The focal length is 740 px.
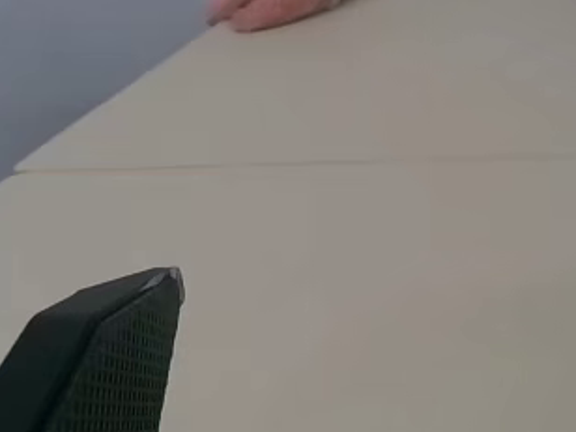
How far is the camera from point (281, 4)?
2.076 ft

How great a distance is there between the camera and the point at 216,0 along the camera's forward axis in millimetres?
696

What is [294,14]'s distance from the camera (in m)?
0.638

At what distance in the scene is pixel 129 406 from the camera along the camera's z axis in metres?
0.084

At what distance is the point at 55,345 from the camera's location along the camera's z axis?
0.074m

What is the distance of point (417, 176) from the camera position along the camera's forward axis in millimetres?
338

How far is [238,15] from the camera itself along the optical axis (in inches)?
26.04

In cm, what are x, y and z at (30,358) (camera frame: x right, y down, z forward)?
(-2.4, 1.4, 7.3)

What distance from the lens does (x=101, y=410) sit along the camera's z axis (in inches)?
2.98

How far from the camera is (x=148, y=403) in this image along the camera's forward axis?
91 mm
